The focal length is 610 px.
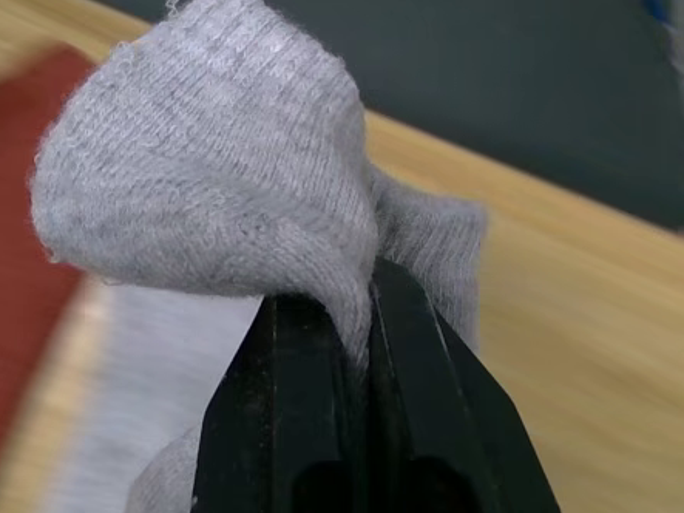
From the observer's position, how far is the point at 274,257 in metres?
0.069

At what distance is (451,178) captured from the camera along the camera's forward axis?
9.43 inches

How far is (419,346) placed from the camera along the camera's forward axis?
0.224 feet

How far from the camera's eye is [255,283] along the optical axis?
7.1 cm

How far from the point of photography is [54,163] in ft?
0.272

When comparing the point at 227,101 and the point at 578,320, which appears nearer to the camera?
the point at 227,101

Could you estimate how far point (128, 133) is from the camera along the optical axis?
0.264 ft

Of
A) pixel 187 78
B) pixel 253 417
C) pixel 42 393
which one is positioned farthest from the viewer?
pixel 42 393

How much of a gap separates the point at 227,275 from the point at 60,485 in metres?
0.169

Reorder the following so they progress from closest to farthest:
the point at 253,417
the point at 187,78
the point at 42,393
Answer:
the point at 253,417 → the point at 187,78 → the point at 42,393

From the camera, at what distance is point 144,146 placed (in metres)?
0.079

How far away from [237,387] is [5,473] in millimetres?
180

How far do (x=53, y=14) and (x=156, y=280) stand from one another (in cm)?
19.1

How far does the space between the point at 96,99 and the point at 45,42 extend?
0.163 metres

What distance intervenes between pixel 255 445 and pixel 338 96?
55 mm

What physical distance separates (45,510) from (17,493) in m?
0.012

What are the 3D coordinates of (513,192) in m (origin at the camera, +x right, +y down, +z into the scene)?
(0.067, -0.026, 0.243)

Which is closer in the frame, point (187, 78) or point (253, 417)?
point (253, 417)

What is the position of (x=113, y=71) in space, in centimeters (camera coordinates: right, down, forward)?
(-3.5, -2.8, 8.7)

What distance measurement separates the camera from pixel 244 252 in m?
0.070

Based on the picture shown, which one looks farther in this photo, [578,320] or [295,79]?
[578,320]

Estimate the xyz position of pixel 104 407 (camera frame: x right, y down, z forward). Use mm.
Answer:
(-82, 52, 204)

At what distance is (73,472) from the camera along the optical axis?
0.658ft
